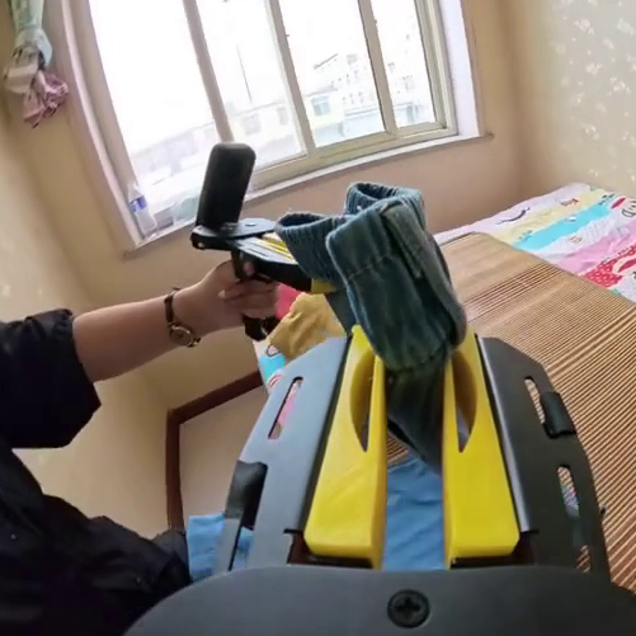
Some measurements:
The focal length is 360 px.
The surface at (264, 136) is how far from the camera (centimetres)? 167.1 centimetres
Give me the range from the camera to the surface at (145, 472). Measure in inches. 56.3 inches
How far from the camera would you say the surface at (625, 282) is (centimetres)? 80.7 centimetres
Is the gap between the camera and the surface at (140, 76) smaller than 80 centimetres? no
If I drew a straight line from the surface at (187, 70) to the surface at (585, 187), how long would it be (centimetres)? 204.7 centimetres
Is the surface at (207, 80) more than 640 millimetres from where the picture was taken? yes
